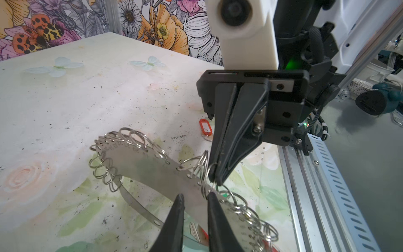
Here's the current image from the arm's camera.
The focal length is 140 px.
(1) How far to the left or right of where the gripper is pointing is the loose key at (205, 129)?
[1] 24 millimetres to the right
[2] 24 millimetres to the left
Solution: 1
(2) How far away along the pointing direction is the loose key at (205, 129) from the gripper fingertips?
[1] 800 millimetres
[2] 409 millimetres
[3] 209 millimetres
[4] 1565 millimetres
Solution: 3
